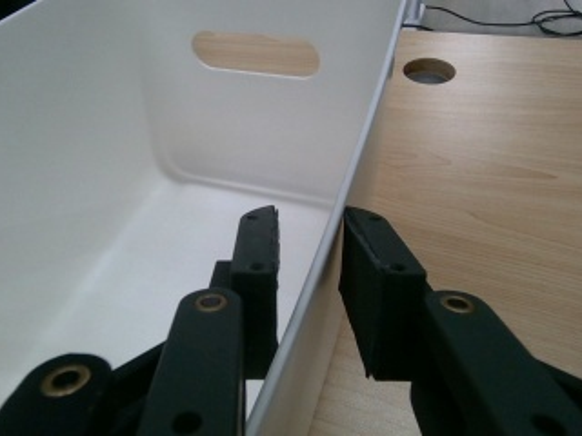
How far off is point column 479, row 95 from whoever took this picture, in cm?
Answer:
about 36.5 cm
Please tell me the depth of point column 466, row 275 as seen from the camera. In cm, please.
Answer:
about 24.6 cm
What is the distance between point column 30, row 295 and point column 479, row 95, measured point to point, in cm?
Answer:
about 38.4 cm
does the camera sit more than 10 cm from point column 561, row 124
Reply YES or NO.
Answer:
YES
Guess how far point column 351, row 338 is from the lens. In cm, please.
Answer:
about 22.4 cm
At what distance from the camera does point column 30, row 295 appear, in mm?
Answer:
about 216 mm
